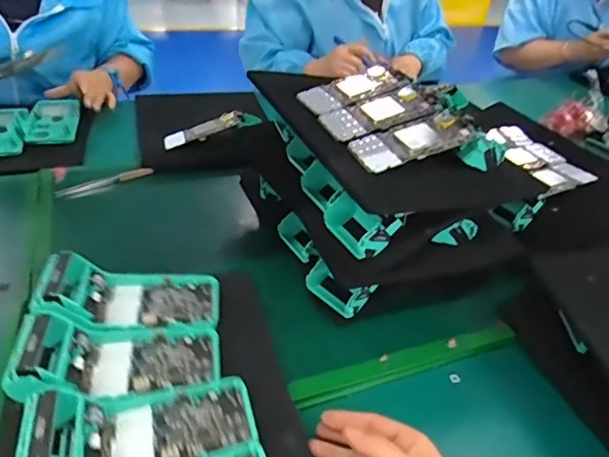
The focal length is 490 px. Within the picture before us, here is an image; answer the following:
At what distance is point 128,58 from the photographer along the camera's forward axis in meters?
1.10

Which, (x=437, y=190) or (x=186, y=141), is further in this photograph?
(x=186, y=141)

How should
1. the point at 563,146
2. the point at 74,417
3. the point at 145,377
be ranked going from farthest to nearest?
the point at 563,146, the point at 145,377, the point at 74,417

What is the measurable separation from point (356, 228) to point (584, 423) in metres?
0.32

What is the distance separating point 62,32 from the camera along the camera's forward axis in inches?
38.71

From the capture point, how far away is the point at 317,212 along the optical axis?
0.56 m

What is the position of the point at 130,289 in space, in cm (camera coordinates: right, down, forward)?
(-19.3, 6.7, 55.7)

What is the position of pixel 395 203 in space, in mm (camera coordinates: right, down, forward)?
(89, -24, 476)

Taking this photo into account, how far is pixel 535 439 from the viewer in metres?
0.52

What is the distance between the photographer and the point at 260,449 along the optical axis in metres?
0.40

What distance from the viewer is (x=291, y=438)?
0.43 m

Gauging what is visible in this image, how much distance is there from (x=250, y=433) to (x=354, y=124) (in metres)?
0.34

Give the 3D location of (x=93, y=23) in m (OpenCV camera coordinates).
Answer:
(-0.429, -0.420, 1.030)

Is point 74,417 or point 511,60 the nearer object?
point 74,417

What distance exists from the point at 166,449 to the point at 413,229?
0.30m

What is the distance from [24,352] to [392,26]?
40.88 inches

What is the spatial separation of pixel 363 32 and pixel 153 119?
535 mm

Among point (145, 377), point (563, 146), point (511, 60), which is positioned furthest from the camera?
point (511, 60)

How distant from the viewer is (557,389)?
1.757 ft

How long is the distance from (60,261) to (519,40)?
140.2 cm

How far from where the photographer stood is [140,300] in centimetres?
54.3

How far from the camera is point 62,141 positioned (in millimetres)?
866

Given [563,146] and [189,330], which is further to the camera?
[563,146]
